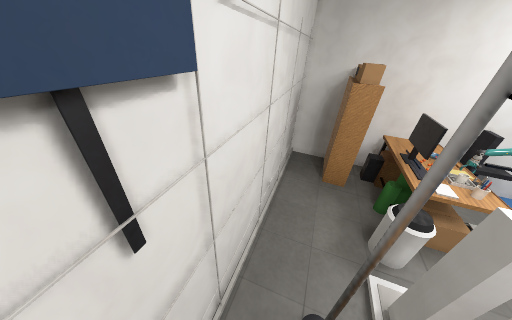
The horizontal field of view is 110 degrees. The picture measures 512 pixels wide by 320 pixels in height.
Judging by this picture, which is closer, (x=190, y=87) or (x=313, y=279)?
(x=190, y=87)

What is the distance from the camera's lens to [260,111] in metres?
1.382

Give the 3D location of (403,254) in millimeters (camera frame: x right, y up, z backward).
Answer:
(1470, -942, -1800)

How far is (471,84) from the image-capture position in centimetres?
254.0

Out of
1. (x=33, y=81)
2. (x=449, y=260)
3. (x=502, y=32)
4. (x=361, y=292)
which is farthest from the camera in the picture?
(x=502, y=32)

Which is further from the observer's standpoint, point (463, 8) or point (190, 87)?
point (463, 8)

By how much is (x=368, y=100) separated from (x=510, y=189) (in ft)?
10.046

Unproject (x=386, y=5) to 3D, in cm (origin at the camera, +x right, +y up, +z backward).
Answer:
(178.1, 210.8, -246.5)

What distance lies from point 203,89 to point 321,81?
305.2 cm

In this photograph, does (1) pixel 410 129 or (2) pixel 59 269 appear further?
(1) pixel 410 129

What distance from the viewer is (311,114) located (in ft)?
11.510

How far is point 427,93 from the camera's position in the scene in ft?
9.030

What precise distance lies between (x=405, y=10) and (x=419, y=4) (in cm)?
14.5

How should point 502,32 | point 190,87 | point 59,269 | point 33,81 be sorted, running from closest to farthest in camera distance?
point 33,81, point 59,269, point 190,87, point 502,32

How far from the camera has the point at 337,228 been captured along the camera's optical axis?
232.6 cm

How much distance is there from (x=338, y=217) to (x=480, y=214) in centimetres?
222.4

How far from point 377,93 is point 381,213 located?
5.401 feet

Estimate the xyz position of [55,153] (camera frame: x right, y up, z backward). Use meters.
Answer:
(-0.363, 0.012, -0.327)

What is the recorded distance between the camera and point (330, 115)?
11.137 ft

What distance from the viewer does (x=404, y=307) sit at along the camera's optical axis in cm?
134.9

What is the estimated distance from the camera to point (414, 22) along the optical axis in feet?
8.033

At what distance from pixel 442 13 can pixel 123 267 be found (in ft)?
13.055

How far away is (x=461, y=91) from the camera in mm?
2610
